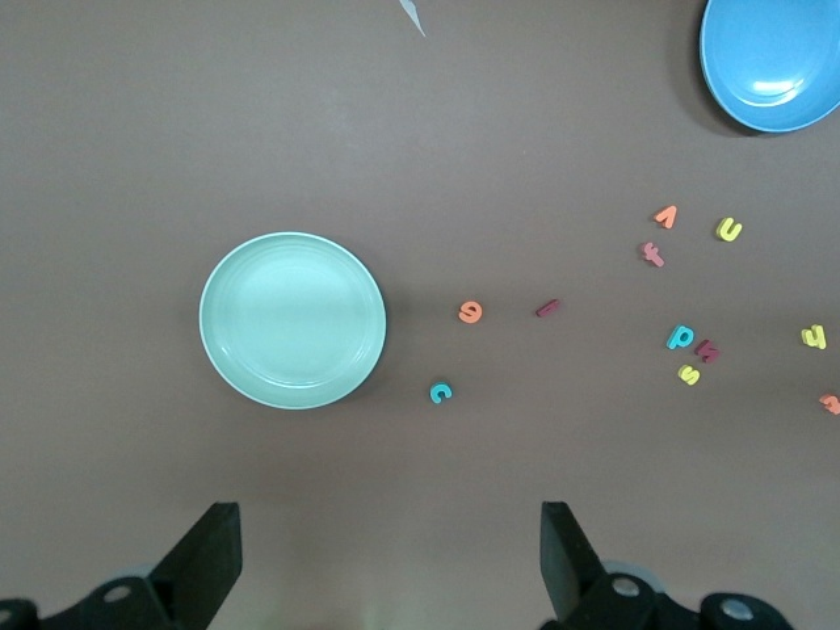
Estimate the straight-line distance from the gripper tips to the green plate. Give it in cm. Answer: 43.4 centimeters
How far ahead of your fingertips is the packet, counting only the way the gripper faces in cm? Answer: no packet visible
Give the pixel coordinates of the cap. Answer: no cap in this image
